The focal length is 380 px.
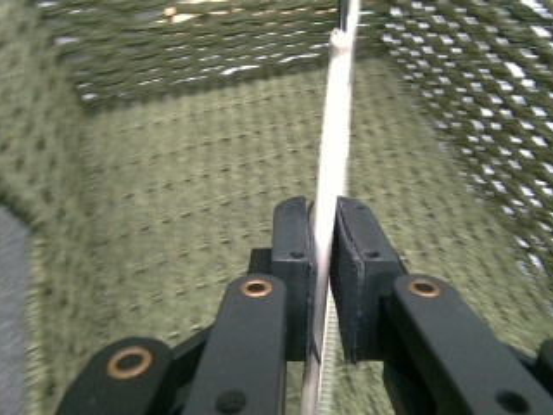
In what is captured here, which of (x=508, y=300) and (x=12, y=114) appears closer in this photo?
(x=12, y=114)

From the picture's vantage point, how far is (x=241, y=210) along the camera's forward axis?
0.246 metres

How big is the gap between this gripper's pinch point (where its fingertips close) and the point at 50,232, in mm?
129

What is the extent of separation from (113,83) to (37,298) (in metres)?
0.179

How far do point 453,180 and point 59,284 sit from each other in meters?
0.247

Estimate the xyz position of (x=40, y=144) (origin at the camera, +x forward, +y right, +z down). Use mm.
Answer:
(182, -115, -31)

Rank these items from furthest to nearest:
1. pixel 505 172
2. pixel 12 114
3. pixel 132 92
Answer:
pixel 132 92 > pixel 505 172 > pixel 12 114

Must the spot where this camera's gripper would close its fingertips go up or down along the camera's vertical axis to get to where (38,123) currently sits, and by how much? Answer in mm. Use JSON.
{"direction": "up", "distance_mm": 49}

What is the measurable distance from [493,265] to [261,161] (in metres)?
0.164

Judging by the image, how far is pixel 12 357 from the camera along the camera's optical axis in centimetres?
13.1

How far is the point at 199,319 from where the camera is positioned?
0.690 ft

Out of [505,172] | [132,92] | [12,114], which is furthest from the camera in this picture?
[132,92]

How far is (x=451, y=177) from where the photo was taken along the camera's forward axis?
0.263 m

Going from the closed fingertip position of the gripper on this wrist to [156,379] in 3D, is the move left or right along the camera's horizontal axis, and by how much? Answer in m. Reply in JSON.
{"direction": "left", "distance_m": 0.028}

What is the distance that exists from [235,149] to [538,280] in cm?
21.1

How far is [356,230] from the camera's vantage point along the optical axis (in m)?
0.089

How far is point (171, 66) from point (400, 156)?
179 mm

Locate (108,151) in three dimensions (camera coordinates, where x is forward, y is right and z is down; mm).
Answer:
(263, -118, -39)

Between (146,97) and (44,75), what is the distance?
86 mm

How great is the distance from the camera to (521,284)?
0.225 meters

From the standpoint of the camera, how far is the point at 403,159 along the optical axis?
10.62 inches

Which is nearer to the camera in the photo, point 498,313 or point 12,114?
point 12,114

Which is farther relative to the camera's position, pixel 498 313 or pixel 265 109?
pixel 265 109

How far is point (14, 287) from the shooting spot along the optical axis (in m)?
0.142

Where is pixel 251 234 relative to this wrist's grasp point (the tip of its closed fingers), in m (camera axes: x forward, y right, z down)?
(0.124, -0.026, 0.009)

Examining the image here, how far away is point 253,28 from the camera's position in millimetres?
270

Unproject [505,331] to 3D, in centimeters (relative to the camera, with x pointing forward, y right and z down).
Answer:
(21.1, 13.1, 7.1)
